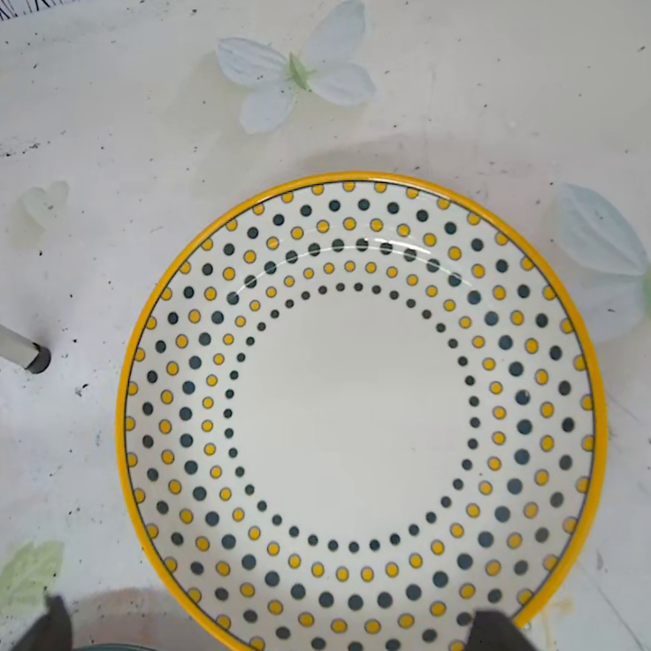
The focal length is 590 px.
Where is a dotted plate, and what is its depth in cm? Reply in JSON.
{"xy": [353, 422], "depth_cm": 29.0}
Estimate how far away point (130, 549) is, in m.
0.316
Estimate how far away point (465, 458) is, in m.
0.271
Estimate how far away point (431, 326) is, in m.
0.294
